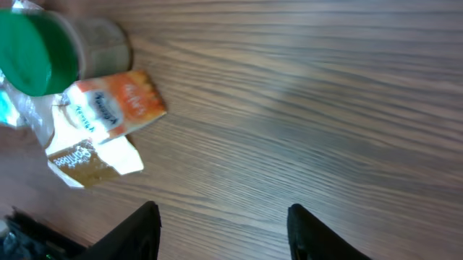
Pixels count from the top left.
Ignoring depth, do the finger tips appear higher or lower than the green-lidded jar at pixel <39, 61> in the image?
Lower.
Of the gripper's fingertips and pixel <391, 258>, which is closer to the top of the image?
The gripper's fingertips.
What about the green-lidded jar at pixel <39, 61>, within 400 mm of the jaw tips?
Yep.
